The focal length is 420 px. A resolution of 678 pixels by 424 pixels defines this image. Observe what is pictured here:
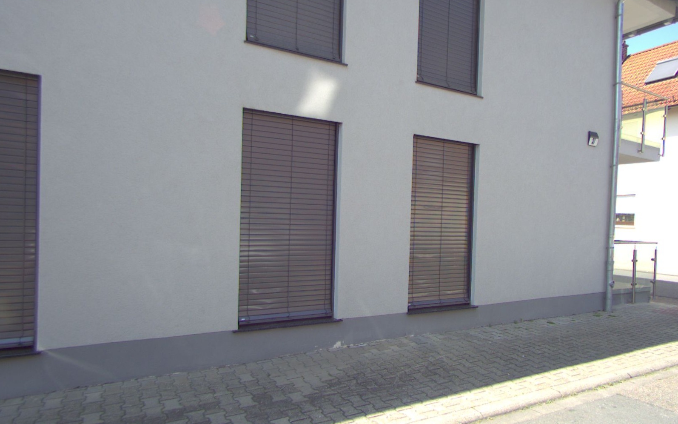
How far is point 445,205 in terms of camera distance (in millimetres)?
5848

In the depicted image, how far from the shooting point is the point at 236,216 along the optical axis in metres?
4.38

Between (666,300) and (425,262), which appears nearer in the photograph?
(425,262)

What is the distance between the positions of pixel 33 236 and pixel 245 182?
189 centimetres

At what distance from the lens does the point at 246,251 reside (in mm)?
4464

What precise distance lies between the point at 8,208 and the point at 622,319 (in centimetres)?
818

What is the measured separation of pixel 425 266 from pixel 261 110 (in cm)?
289

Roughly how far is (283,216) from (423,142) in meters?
2.22

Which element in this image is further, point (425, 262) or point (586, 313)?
point (586, 313)

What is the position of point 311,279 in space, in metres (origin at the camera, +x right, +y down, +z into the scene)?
(-0.33, 0.75, 4.83)

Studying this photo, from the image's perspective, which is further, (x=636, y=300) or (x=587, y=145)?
(x=636, y=300)

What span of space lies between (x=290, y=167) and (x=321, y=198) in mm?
494

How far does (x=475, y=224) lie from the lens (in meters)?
6.00

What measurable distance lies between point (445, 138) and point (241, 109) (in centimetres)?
280

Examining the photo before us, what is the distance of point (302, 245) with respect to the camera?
475cm

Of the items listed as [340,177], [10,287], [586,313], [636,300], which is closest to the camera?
[10,287]

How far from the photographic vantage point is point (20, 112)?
11.4ft

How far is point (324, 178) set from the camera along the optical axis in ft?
16.2

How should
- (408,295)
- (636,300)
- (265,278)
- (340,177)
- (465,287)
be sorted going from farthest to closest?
(636,300), (465,287), (408,295), (340,177), (265,278)

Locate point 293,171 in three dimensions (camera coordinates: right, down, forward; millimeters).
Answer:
(-519, -433, 4742)

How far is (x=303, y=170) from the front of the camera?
188 inches

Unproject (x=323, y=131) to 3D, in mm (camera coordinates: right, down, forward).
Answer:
(-176, -895, 4900)

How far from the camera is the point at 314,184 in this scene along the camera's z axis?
485cm
